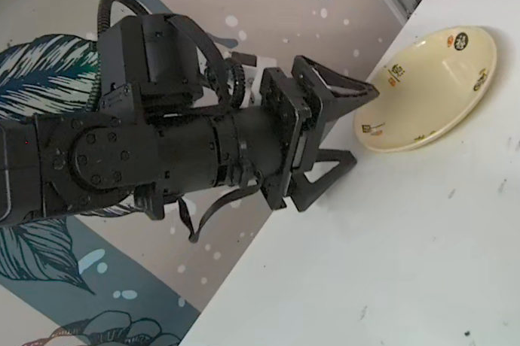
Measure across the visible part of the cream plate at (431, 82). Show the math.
True size ≈ 15.1 cm
Edge pixels: (355, 131), (497, 49)
Size in pixels = √((497 − 355)² + (131 − 49)²) = 164 px
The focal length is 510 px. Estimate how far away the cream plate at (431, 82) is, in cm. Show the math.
Depth = focal length × true size ÷ size in pixels = 510 × 15.1 ÷ 164 = 47.0 cm
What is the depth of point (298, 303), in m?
0.418
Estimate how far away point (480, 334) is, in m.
0.299
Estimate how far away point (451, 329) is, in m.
0.313
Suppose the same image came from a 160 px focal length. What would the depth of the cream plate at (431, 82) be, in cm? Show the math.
Depth = focal length × true size ÷ size in pixels = 160 × 15.1 ÷ 164 = 14.7 cm
